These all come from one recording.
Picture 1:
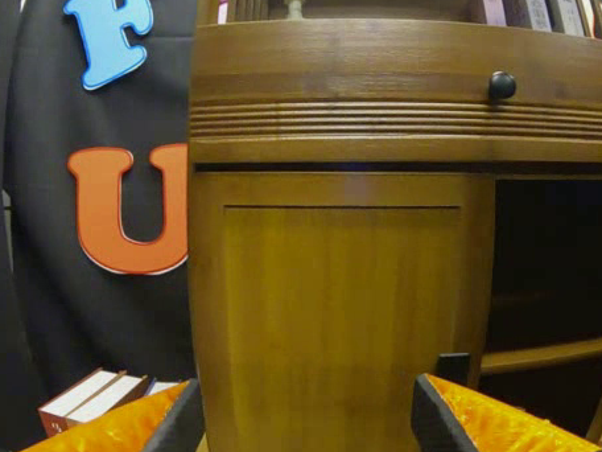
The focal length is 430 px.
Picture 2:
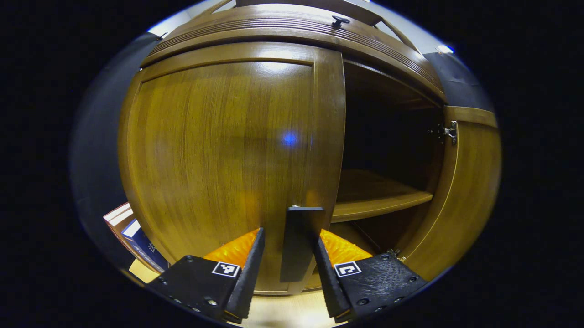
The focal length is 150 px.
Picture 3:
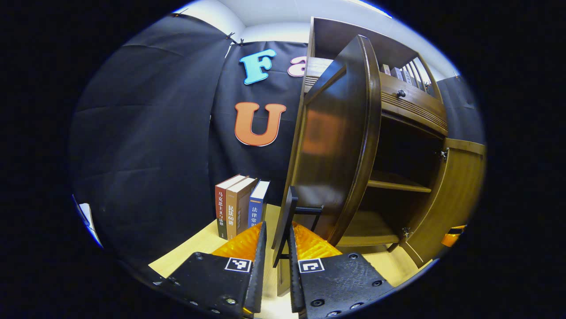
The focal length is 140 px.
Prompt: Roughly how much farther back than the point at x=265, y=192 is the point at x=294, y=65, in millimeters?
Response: 331

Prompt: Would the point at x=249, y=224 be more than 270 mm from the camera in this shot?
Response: yep

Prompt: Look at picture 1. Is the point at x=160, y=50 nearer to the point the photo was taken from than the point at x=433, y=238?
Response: nope

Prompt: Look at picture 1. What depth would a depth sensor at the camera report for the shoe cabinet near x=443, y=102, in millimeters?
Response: 350

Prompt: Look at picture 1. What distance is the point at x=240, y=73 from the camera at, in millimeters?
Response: 362

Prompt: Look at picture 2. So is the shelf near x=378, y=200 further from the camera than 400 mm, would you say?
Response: nope

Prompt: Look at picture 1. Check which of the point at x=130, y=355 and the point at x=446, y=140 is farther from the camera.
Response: point at x=130, y=355

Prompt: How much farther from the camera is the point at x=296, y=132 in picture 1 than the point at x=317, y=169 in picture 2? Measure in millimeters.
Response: 229

